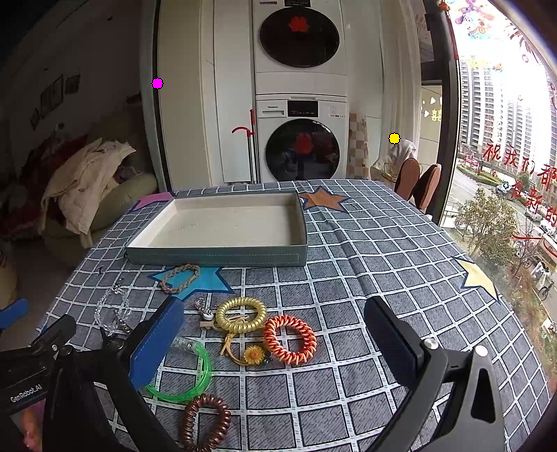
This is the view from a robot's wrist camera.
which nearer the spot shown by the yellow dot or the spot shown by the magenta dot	The spot shown by the magenta dot
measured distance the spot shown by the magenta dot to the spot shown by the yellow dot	1431 mm
